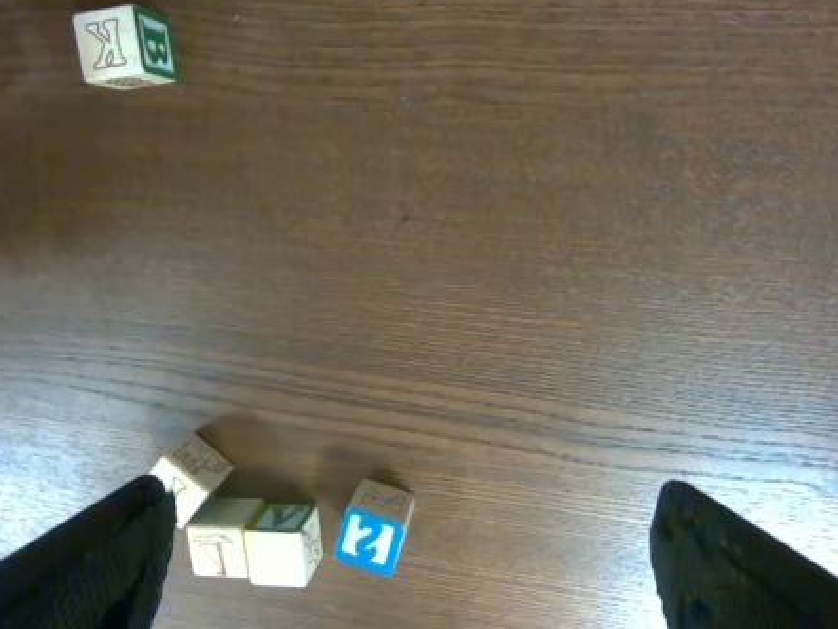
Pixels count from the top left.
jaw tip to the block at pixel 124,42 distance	10.4 in.
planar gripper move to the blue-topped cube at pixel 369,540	0.8 in to the left and 6.4 in down.
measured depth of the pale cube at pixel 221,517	12.6 in.
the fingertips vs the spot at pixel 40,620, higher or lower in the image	Higher.
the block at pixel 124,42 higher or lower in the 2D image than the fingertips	Higher.
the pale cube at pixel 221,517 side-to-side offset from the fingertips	3.9 in to the left.
